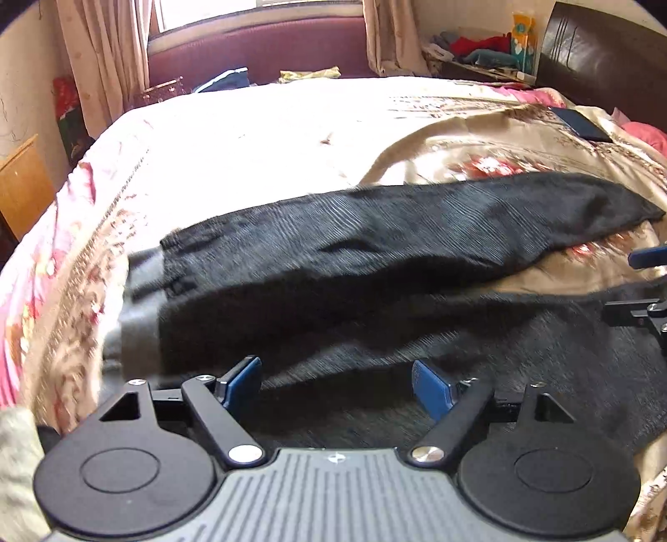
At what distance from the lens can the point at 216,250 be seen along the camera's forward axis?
0.289 m

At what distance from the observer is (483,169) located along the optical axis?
0.408 metres

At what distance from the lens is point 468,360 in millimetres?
210

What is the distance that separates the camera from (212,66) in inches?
56.98

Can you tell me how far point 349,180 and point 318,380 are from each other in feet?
0.943

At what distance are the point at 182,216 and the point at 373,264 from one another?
259 mm

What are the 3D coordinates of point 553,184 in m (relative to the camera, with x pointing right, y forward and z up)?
(0.347, 0.376, 0.162)

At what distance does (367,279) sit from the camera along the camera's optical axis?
223mm

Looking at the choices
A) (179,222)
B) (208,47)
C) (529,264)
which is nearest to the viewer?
(529,264)

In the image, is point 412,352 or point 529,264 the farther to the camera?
point 529,264

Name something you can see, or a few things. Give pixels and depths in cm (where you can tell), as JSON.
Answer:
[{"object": "bed", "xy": [259, 138], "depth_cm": 50.7}, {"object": "maroon bench", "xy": [267, 50], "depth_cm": 147.1}, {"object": "grey waistband", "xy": [140, 317], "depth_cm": 21.9}, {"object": "dark headboard", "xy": [605, 54]}]

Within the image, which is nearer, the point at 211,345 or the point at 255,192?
the point at 211,345

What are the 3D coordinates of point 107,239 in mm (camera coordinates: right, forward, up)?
(-302, 334, 65)

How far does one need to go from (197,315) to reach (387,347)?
13.7 centimetres

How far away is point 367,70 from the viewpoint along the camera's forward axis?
1.635 m

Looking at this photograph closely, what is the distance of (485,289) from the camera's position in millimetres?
251

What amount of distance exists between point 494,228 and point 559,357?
157 millimetres

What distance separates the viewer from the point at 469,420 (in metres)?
0.068
